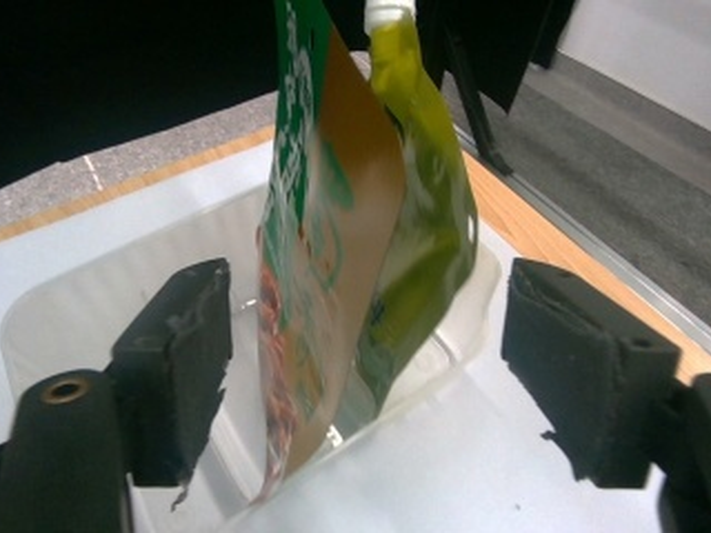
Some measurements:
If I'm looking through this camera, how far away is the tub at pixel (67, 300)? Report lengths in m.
Approx. 0.254 meters.
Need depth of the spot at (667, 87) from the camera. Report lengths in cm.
Approx. 144.3 centimeters.
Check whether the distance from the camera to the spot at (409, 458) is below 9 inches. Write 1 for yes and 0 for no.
0
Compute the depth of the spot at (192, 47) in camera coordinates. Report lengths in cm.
Approx. 115.3 centimeters.
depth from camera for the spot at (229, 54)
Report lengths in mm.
Approx. 1223 millimeters.
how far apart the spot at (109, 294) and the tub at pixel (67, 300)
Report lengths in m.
Approx. 0.022 meters.
